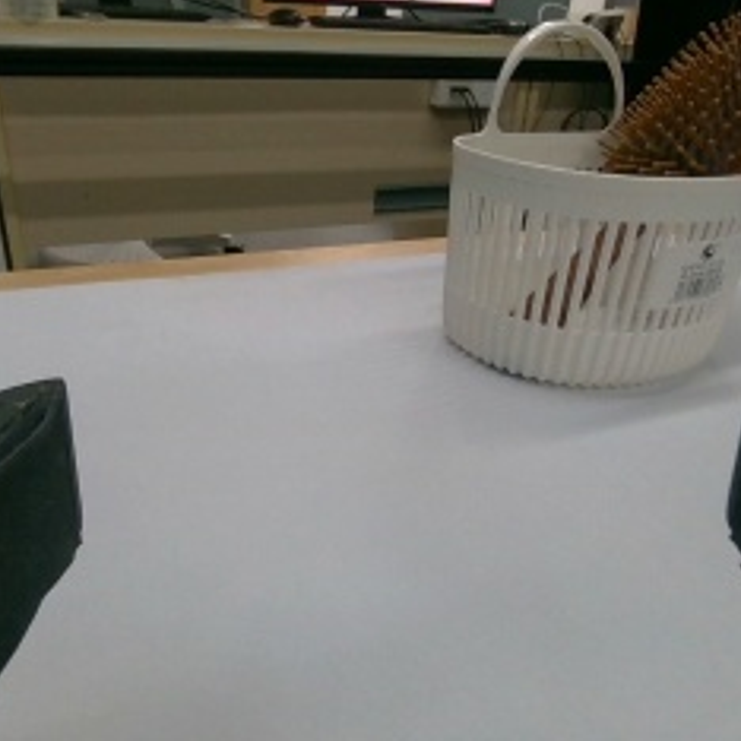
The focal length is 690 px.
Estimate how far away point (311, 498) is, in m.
0.245
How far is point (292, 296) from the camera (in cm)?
41.7
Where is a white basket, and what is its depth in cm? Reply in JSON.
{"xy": [596, 258], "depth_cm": 29.4}
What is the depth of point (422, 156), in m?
1.608
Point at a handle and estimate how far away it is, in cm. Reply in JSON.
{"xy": [558, 26], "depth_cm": 34.6}
